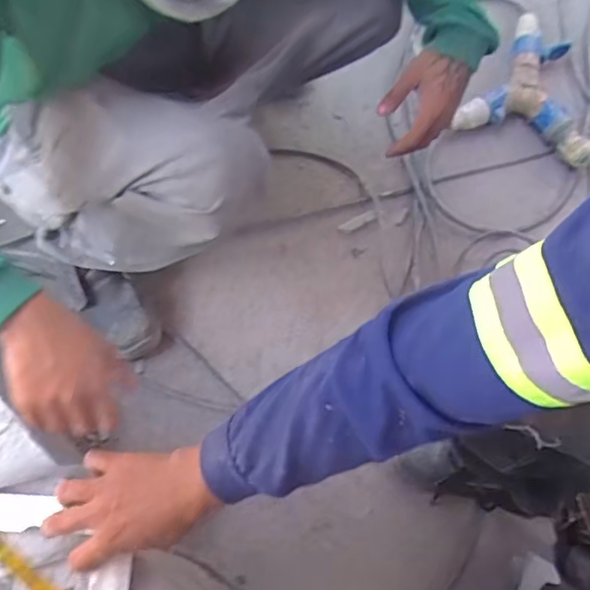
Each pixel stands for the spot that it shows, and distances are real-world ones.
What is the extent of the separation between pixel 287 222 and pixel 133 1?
0.502 meters

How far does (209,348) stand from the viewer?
88.4 cm

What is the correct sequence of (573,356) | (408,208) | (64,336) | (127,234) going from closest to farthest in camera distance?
(573,356) < (64,336) < (127,234) < (408,208)

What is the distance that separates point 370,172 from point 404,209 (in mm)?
93

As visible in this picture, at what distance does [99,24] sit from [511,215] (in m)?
0.749

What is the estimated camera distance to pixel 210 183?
1.850ft

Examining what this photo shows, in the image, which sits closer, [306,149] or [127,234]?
[127,234]

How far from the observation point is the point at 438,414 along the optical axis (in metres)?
0.377

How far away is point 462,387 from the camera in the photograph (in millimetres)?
348

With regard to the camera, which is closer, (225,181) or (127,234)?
(225,181)

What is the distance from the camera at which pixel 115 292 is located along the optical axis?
84.0cm

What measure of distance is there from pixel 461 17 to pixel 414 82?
3.20 inches

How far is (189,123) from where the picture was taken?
0.554 metres

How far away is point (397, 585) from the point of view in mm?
811

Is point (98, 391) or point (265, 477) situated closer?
point (265, 477)

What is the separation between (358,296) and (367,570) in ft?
1.312

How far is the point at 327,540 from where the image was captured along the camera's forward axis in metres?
0.811

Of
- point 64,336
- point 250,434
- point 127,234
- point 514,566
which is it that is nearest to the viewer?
point 250,434

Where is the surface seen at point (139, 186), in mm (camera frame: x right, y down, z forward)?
(-156, -109, 580)

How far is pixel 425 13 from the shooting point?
0.658 metres

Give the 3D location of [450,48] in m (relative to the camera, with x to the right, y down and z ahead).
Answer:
(0.172, -0.272, 0.636)

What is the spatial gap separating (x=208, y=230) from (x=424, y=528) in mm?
534

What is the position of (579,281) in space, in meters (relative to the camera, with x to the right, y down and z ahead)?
(0.137, -0.007, 0.282)
